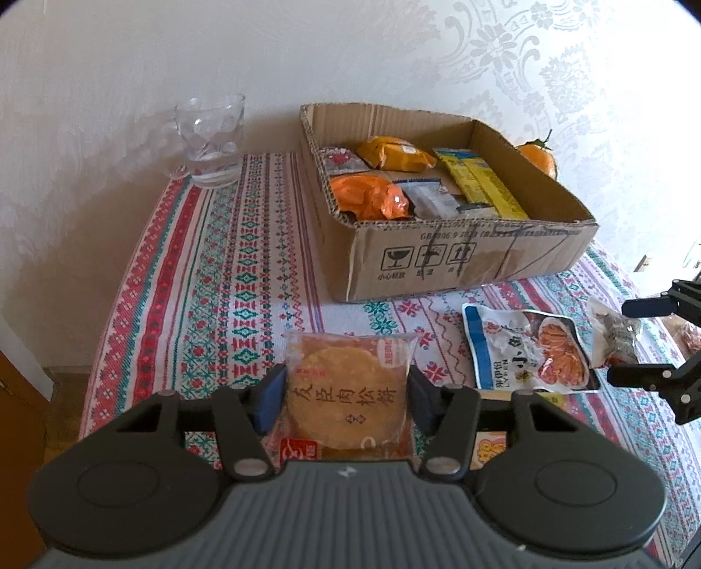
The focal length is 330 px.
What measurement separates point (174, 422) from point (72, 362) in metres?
0.816

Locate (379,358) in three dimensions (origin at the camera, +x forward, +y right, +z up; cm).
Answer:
(13.0, 1.3, -2.6)

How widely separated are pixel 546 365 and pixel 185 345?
0.252m

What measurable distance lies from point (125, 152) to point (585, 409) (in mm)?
566

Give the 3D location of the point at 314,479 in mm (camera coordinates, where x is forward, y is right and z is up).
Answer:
(57, -6, -37)

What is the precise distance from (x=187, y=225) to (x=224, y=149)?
103mm

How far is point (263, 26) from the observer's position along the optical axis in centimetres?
27.2

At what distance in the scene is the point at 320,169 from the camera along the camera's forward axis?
223 millimetres

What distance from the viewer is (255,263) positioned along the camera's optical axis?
0.254m

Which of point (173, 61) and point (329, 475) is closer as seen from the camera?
point (329, 475)

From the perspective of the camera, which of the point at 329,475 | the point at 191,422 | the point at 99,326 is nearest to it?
the point at 329,475

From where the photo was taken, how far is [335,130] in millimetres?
368

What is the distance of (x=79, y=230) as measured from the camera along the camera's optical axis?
1.253 ft

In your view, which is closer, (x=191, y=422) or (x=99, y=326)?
(x=191, y=422)

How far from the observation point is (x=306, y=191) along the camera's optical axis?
0.339 meters

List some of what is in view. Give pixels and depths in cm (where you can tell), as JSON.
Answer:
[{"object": "yellow-orange packet", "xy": [394, 153], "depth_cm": 34.5}, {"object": "long yellow pack", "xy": [477, 184], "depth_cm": 33.4}, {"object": "clear glass mug", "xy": [212, 140]}, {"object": "patterned red-and-green tablecloth", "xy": [210, 280], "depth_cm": 23.6}, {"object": "open brown cardboard box", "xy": [464, 262], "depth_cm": 22.5}, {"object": "clear-wrapped round golden pastry packet", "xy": [346, 391]}]

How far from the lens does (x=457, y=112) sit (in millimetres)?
400

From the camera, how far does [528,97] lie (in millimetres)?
392
